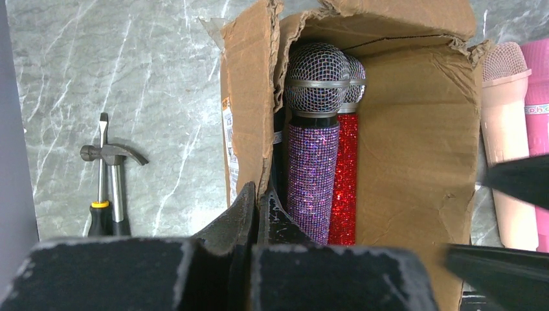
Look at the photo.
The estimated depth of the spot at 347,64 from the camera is 19.9 centimetres.
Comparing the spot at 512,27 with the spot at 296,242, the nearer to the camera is the spot at 296,242.
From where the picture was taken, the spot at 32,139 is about 31.2 centimetres away.
